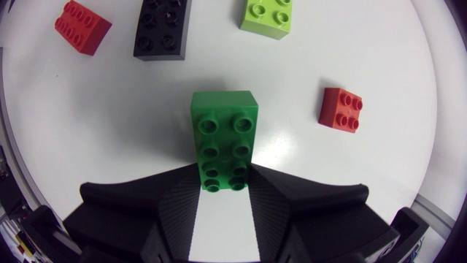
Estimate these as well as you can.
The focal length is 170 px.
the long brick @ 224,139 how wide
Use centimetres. 3.1
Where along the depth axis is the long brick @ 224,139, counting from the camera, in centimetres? 8.2
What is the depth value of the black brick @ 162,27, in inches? 3.3
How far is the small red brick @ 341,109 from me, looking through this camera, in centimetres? 10.6
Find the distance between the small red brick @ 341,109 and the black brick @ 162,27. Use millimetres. 137
